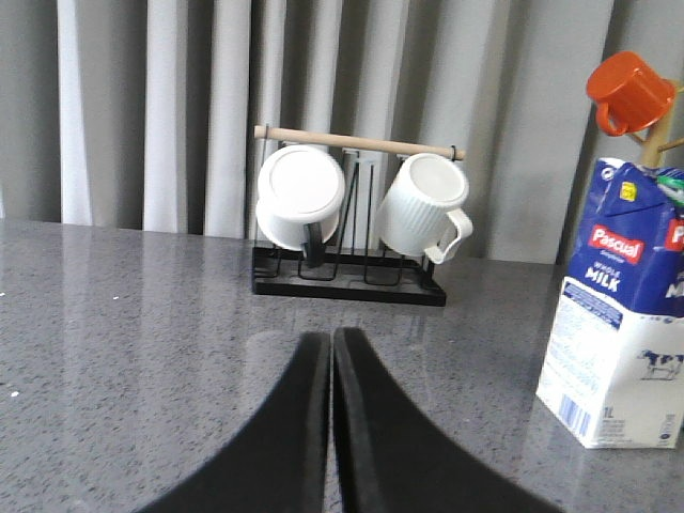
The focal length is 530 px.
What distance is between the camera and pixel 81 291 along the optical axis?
52.4 centimetres

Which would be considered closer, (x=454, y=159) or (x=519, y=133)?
(x=454, y=159)

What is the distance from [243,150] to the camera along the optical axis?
0.732m

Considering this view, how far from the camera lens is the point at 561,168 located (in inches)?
31.15

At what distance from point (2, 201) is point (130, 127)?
19.2 centimetres

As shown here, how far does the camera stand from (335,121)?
0.755m

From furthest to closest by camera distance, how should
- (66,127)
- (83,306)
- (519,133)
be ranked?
(519,133)
(66,127)
(83,306)

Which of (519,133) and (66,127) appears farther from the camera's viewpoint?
(519,133)

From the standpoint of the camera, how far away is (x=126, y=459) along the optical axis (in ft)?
1.013

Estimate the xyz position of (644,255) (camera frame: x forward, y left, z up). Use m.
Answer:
(0.345, -0.196, -0.013)

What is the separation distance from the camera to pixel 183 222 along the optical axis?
0.753m

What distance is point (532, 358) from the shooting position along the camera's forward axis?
0.511 metres

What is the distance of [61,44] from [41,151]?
0.499 ft

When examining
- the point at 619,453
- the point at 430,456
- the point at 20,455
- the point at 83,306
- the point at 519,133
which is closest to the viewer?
the point at 430,456

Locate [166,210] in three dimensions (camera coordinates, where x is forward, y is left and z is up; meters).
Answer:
(0.740, 0.246, 0.035)

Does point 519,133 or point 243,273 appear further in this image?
point 519,133

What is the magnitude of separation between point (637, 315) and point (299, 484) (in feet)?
1.140

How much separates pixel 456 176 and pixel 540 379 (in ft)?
0.738

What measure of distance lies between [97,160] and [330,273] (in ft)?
1.153

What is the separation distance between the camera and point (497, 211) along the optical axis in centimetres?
82.2

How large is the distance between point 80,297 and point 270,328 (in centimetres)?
18.6

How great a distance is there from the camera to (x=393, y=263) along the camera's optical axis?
27.83 inches

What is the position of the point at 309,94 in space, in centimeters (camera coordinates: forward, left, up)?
(72.3, 4.5, 19.3)
